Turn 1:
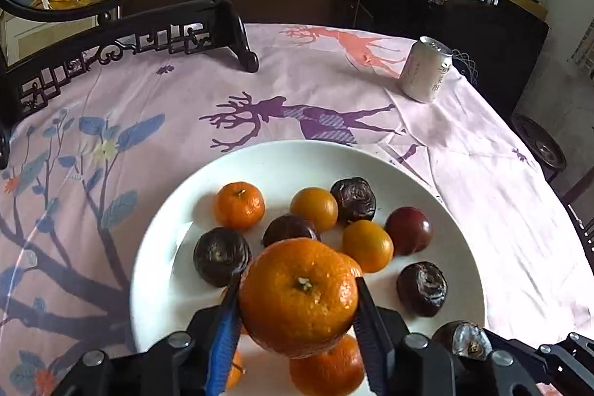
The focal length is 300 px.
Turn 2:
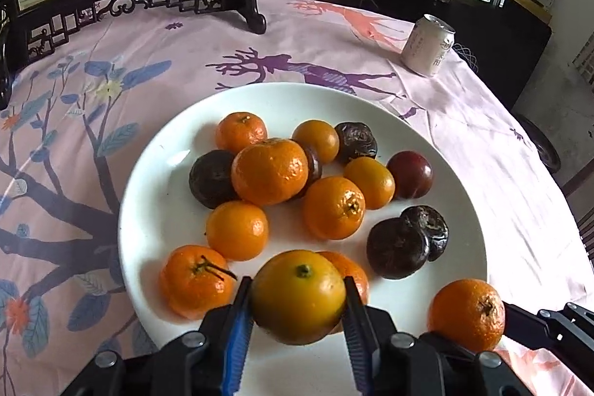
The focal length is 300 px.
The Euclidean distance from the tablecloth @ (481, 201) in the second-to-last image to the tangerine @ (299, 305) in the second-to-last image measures 29.3 cm.
